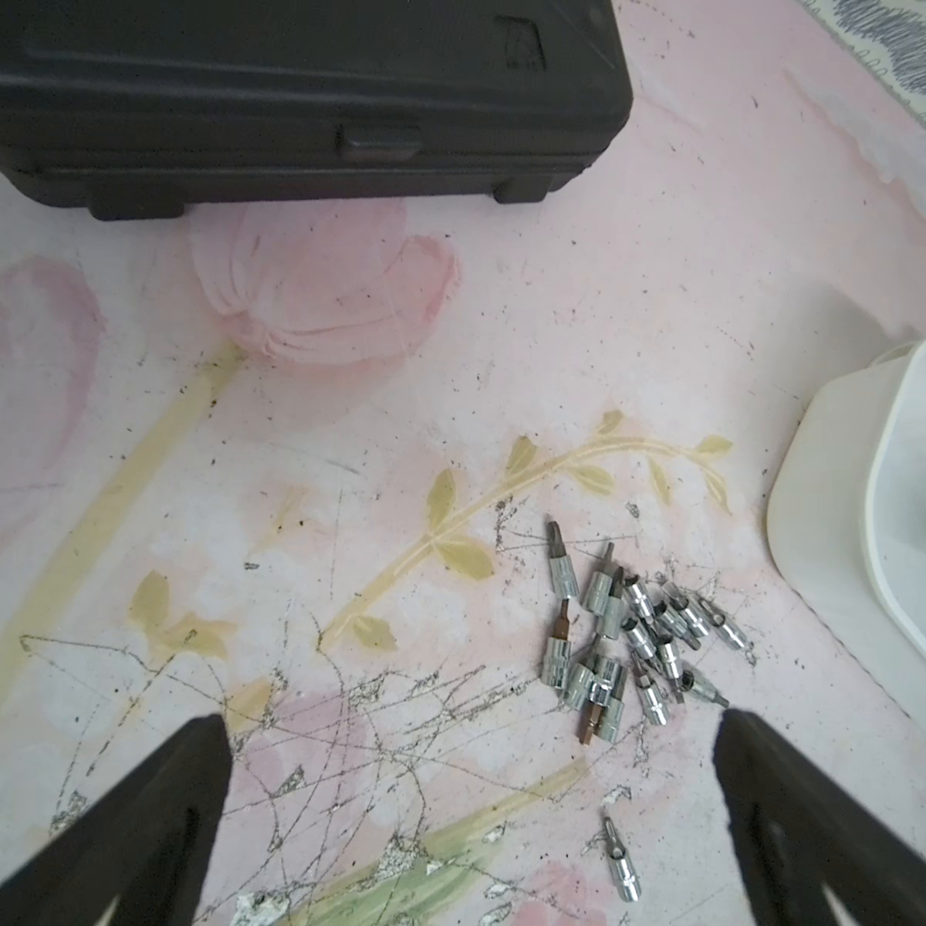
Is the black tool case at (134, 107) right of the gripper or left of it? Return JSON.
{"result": "left"}
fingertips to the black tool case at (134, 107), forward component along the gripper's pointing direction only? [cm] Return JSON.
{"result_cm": 10.6}
